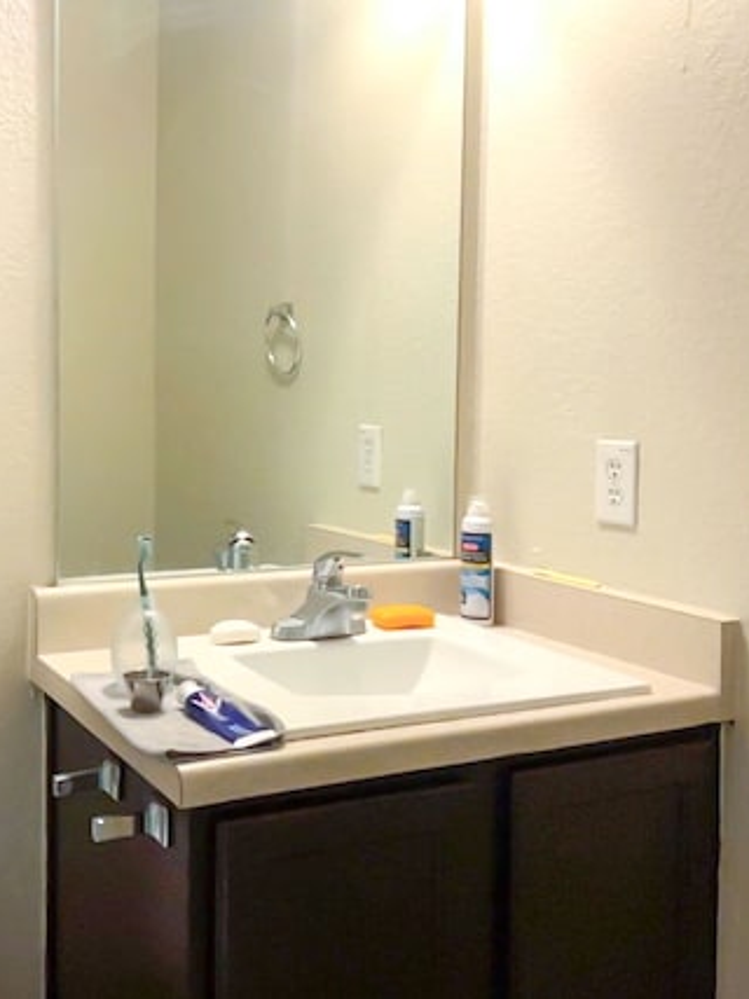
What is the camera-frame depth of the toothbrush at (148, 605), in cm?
134.1
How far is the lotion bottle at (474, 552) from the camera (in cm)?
172.5
